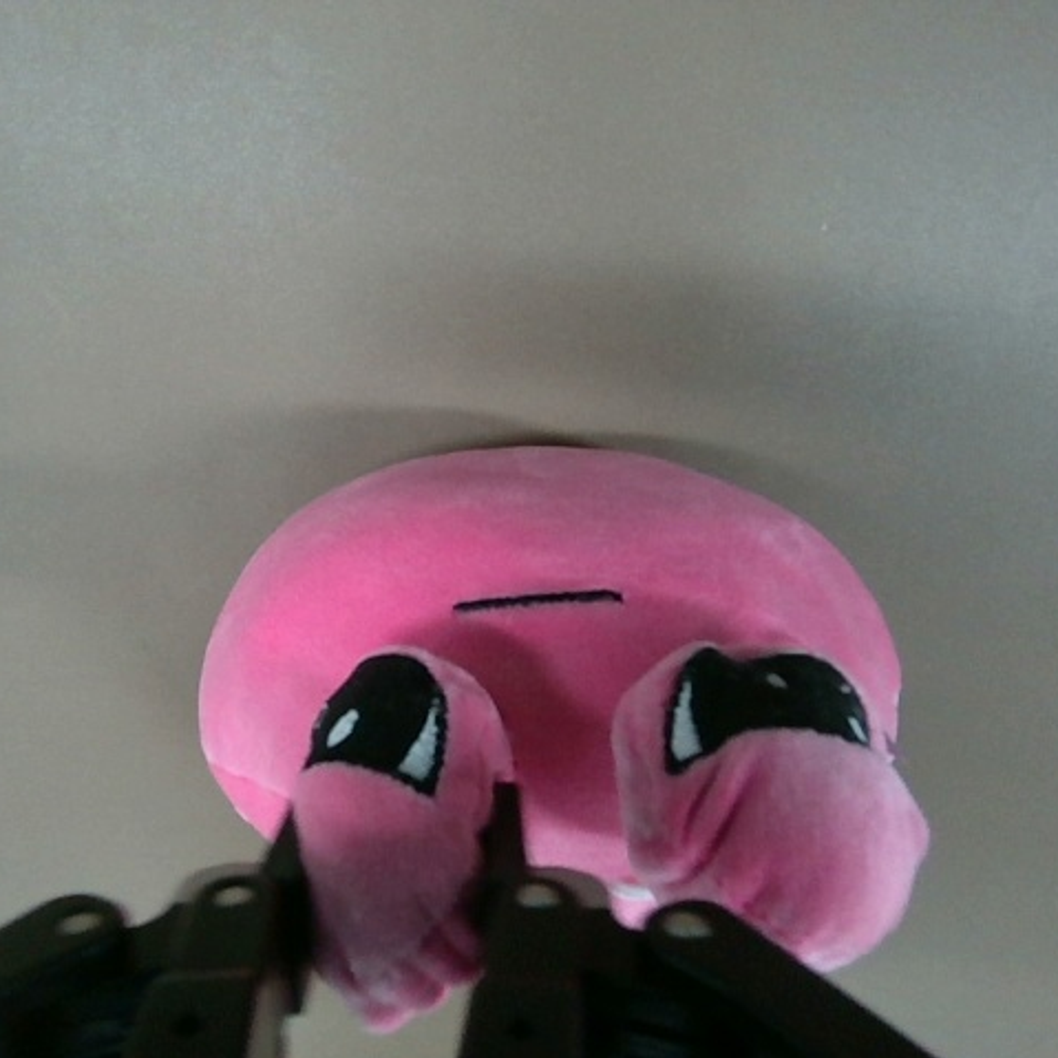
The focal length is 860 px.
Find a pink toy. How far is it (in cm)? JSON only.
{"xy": [608, 630], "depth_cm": 16.8}
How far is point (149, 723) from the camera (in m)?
0.318
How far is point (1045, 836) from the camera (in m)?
0.338
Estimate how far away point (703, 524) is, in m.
0.183
